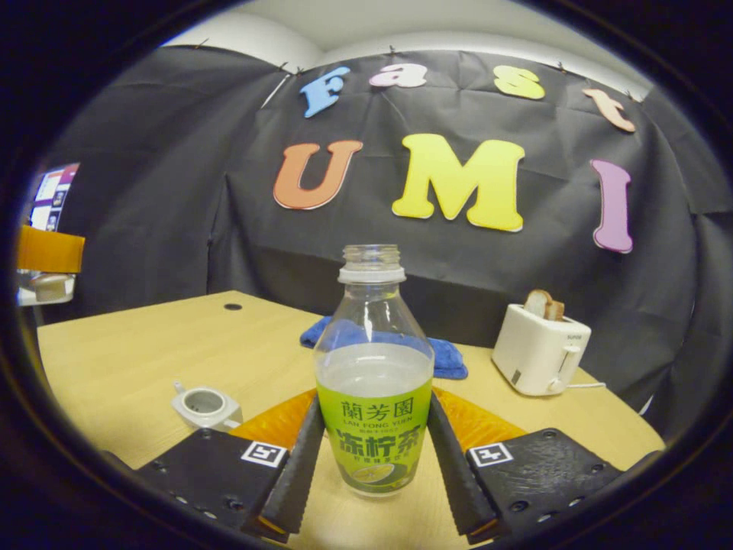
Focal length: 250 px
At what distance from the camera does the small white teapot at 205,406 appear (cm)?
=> 18.5 cm
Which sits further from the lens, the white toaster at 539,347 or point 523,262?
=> point 523,262
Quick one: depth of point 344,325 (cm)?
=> 11.8 cm
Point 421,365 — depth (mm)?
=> 108 mm
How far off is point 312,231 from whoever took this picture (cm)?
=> 79.5 cm
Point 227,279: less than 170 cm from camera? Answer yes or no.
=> yes
